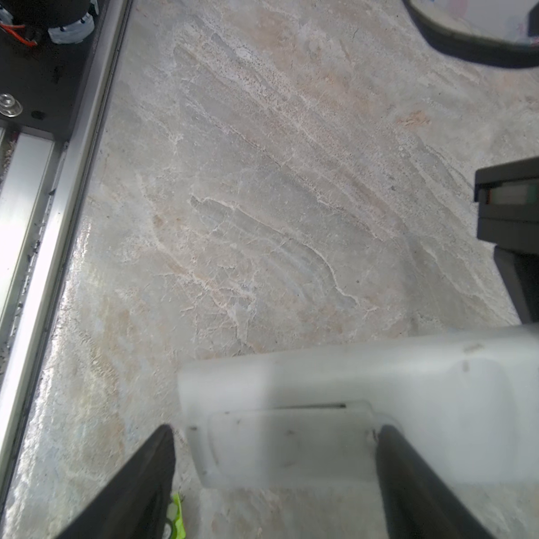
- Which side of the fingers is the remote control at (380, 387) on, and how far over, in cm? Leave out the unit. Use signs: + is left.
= -3.6
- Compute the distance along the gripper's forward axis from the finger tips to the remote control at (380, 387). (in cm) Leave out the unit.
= 1.0
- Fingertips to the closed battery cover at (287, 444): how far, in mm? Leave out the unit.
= 13
